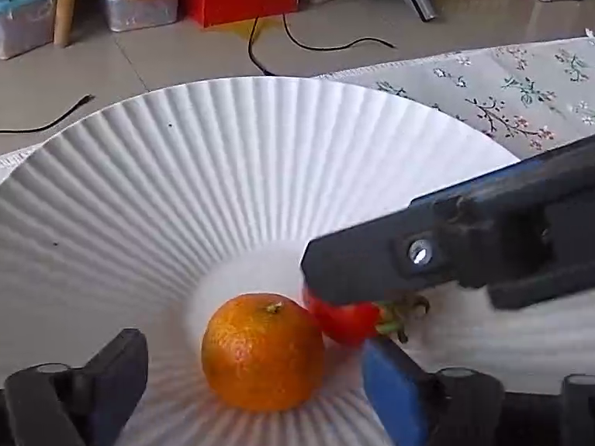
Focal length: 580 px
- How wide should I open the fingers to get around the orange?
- 3.5 cm.
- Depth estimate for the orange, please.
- 15.3 cm.
